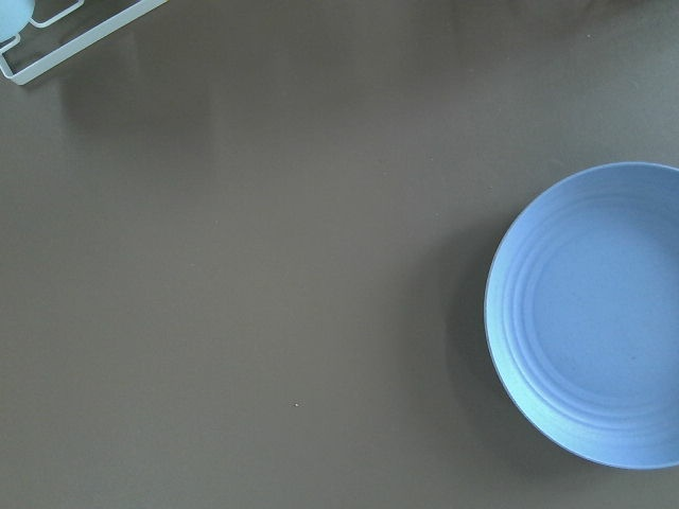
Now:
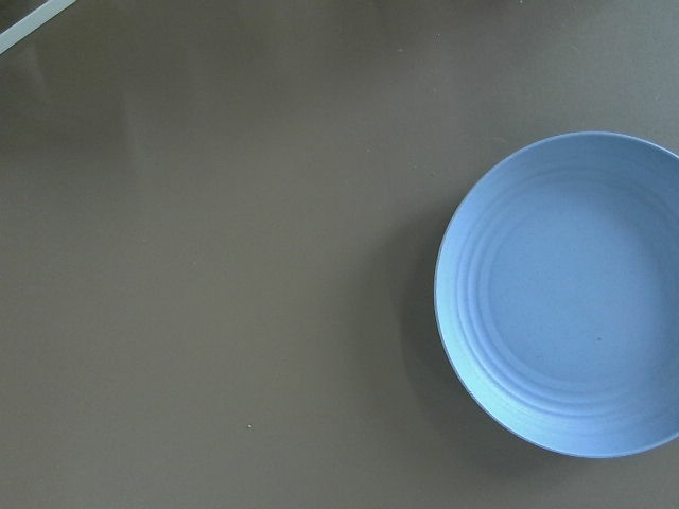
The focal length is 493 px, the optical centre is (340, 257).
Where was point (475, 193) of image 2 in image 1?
[531, 209]
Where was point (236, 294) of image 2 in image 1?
[296, 281]
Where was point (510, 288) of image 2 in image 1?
[554, 302]
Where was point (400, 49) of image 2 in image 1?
[471, 69]
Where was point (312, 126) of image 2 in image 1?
[382, 133]
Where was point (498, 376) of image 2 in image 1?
[535, 383]
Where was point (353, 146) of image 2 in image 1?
[419, 155]
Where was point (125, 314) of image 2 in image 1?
[192, 289]
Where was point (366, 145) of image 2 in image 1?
[431, 155]
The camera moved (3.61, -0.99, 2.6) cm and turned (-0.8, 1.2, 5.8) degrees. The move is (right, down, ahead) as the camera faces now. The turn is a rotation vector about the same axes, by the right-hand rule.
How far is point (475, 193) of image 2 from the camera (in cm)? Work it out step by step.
In image 1: (531, 209)
Lens distortion: small
Without the rotation = (531, 209) rotated by (0.8, -1.2, -5.8) degrees = (513, 184)
Parallax in x = 513 - 475 = 38 px
Pixels from centre = 513 - 340 = 173 px
Depth = (focal length * move right - pixels from centre * move ahead) / parallax = (493 * 3.61 - 173 * 2.6) / 38 = (1779.73 - 449.8) / 38 = 1329.93 / 38 = 35.0 cm
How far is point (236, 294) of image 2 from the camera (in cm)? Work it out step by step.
In image 1: (296, 281)
Lens distortion: small
Without the rotation = (296, 281) rotated by (0.8, -1.2, -5.8) degrees = (288, 279)
Parallax in x = 288 - 236 = 52 px
Pixels from centre = 288 - 340 = -52 px
Depth = (focal length * move right - pixels from centre * move ahead) / parallax = (493 * 3.61 - (-52) * 2.6) / 52 = (1779.73 - (-135.2)) / 52 = 1914.93 / 52 = 36.8 cm
